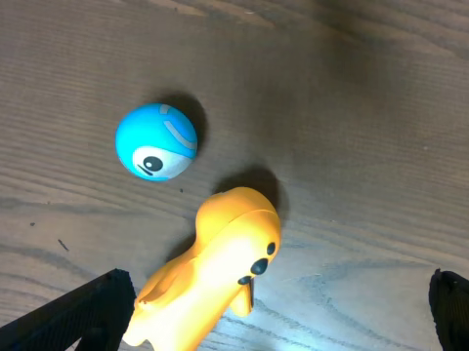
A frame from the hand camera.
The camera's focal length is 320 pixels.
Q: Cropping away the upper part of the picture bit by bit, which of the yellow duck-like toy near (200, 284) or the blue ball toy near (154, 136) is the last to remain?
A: the yellow duck-like toy
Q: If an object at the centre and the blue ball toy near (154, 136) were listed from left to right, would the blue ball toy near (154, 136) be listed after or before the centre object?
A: before
